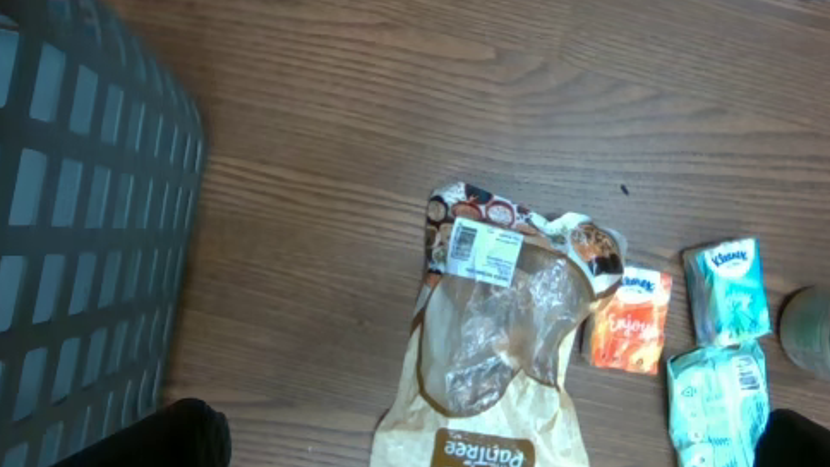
**Question:** displacement to the tan bag seen at <479, 447>, fingertip origin, gripper axes
(Unit: meters) Digits only. Positive means right and down and forward.
**Answer:** (-0.006, 0.220, 0.204)

**Question:** The white printed label seen at <482, 246>: still ahead of the fingertips after they advance 0.17 metres in the direction they face?
**Answer:** Yes

